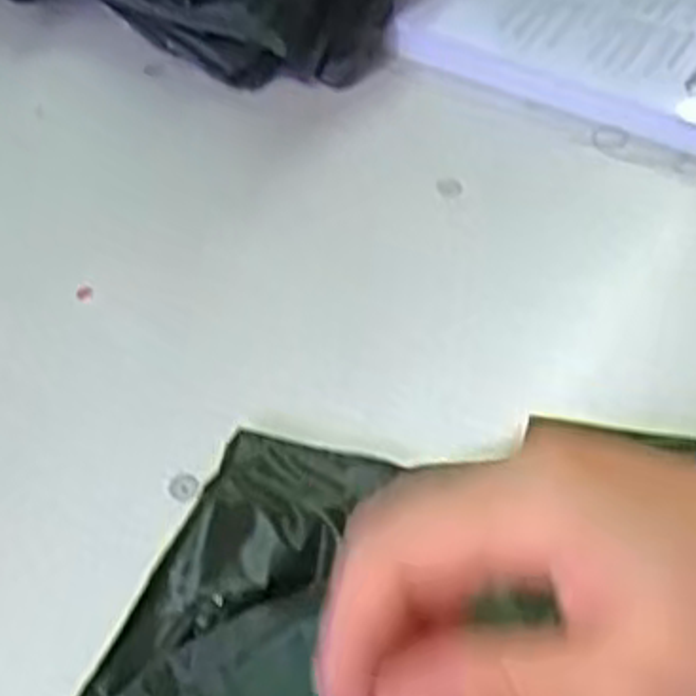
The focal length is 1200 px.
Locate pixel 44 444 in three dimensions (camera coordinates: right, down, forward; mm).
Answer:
(-150, 48, 588)

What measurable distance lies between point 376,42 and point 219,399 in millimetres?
283

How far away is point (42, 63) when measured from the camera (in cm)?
76.7

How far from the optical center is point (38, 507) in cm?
56.3

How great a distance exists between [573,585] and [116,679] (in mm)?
273

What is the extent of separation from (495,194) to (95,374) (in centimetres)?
23.9

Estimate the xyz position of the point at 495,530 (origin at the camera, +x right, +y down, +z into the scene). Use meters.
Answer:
(0.032, 0.040, 0.265)

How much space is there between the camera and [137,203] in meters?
0.689

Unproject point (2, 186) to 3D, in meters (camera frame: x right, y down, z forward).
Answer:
(-0.202, -0.094, 0.695)

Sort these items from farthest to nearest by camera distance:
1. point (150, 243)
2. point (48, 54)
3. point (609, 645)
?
point (48, 54) > point (150, 243) > point (609, 645)

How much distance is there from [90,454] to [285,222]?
0.179m

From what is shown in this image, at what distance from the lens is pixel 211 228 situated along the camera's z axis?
678 millimetres

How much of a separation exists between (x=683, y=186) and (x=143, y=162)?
0.307m

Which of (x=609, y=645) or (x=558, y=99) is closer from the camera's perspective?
(x=609, y=645)

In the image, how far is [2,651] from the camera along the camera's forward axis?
0.515m

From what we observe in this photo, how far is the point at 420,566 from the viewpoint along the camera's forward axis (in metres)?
0.268

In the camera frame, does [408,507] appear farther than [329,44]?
No

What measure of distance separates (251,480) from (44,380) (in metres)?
0.138

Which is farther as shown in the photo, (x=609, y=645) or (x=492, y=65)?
(x=492, y=65)

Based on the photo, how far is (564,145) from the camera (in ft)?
2.287

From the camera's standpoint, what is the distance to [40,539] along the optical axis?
0.551 metres

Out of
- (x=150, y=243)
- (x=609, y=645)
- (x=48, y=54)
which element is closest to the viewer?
(x=609, y=645)

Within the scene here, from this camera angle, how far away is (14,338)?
62.9cm
